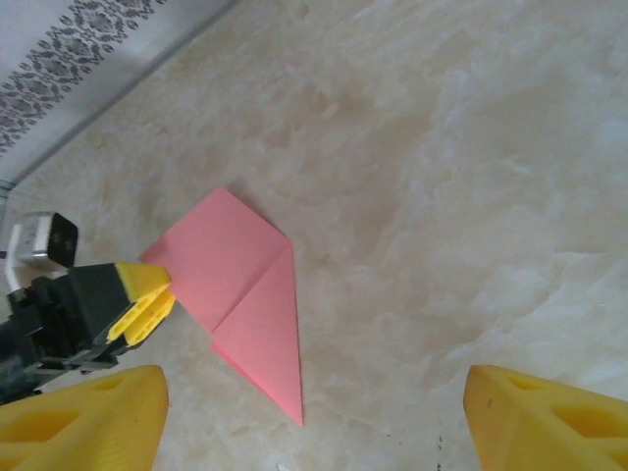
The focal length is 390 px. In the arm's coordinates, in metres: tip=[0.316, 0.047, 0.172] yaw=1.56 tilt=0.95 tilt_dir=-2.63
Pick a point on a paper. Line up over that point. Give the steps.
Paper: pixel (228, 260)
Going straight down, the gripper lands at: (478, 377)
Offset right in the image: about -0.192 m
Offset up in the image: about 0.097 m
Image right, in the arm's axes = (cos(yaw), sin(yaw)) = (cos(1.56), sin(1.56)) = (0.011, 1.000)
Image up, in the arm's axes = (-sin(yaw), cos(yaw)) = (-1.000, 0.011)
Move = offset right * image right + offset up * image up = -0.192 * (0.011, 1.000) + 0.097 * (-1.000, 0.011) = (-0.099, -0.191) m
Target = tip + move = (0.316, 0.047) + (-0.099, -0.191) = (0.217, -0.144) m
Length of the move = sqrt((-0.099)^2 + (-0.191)^2) = 0.215 m
Already lined up (within 0.02 m)? 0.215 >= 0.02, so no
